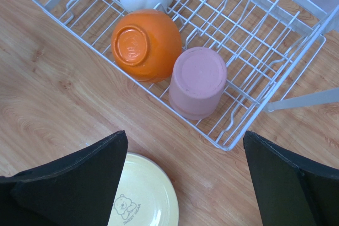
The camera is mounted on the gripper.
Would you say the tumbler at (198, 82) is left or right of the gripper? Tell me briefly.
Answer: Should be right.
Looking down the gripper's axis, how far ahead of the tips is the tumbler at (198, 82)? Measure in mm. Tell me briefly.
Answer: Estimated 86 mm.
